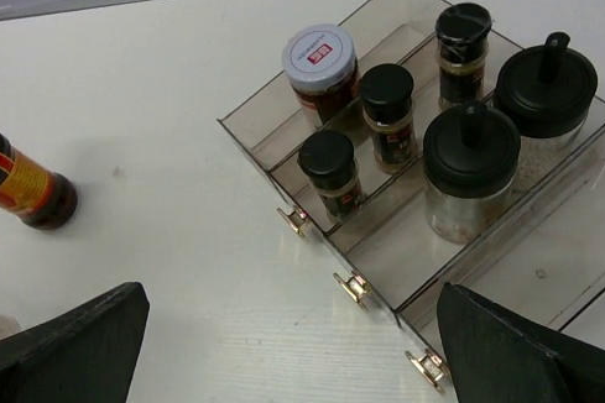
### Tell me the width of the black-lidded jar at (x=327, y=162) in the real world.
35 mm

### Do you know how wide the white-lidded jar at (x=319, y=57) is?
56 mm

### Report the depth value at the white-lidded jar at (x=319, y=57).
397 mm

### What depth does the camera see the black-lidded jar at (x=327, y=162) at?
347 mm

